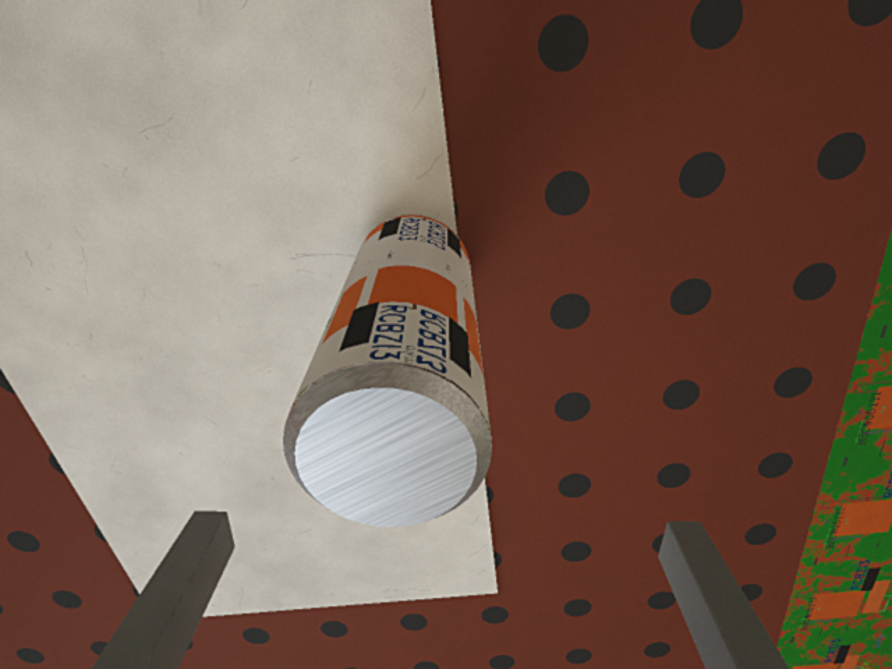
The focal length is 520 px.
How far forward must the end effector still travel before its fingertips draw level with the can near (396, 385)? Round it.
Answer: Roughly 3 centimetres.
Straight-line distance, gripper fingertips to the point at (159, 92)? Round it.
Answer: Roughly 21 centimetres.
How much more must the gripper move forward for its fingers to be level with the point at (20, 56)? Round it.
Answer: Roughly 16 centimetres.
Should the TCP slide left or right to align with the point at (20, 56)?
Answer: Left.
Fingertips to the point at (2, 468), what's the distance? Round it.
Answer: Roughly 34 centimetres.
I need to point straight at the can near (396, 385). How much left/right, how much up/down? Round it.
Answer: Left 1 centimetre and up 2 centimetres.
